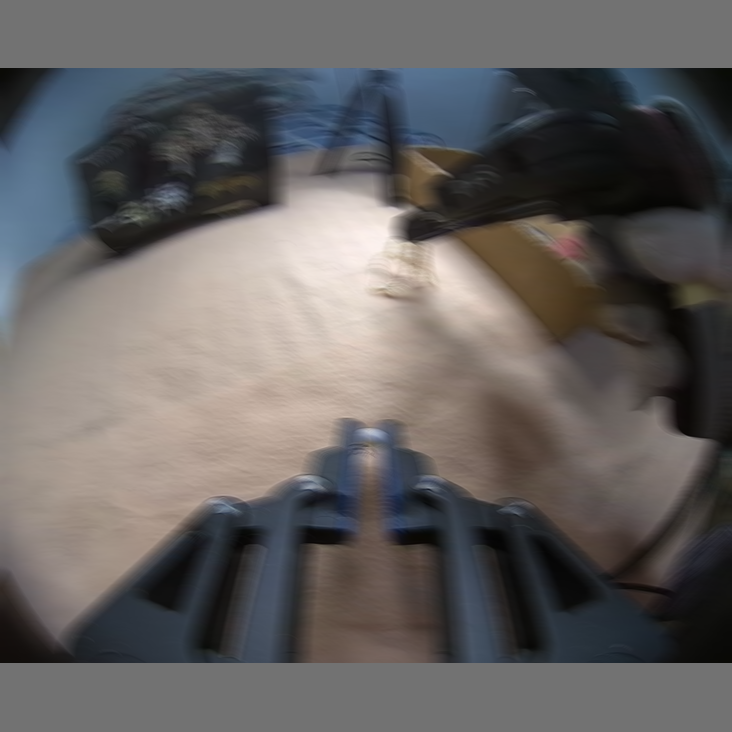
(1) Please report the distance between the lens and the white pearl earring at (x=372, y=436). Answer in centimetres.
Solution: 12.2 centimetres
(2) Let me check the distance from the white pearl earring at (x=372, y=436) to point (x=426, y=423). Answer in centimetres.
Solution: 4.1 centimetres
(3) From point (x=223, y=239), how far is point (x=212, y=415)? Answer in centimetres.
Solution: 18.2 centimetres
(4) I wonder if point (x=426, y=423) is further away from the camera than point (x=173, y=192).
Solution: Nope
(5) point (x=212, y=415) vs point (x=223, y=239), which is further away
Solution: Point (x=223, y=239)
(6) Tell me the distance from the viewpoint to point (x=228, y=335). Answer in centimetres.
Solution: 17.1 centimetres
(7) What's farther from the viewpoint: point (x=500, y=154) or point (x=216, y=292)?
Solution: Point (x=216, y=292)
